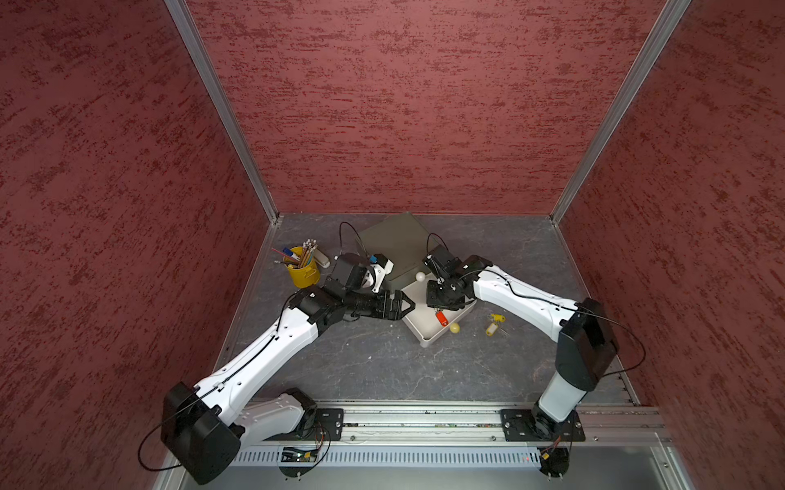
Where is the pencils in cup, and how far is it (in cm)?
(301, 261), 93.7 cm
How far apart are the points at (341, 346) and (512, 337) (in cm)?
52.6
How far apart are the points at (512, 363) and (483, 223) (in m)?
0.559
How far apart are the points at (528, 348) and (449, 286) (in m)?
0.449
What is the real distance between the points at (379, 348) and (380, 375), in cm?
7.8
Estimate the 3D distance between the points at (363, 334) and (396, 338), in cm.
10.3
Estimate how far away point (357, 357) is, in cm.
86.8
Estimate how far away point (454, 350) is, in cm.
88.5
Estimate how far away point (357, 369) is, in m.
0.851
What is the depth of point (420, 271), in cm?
83.7
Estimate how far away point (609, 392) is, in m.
0.823
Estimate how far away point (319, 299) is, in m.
0.539
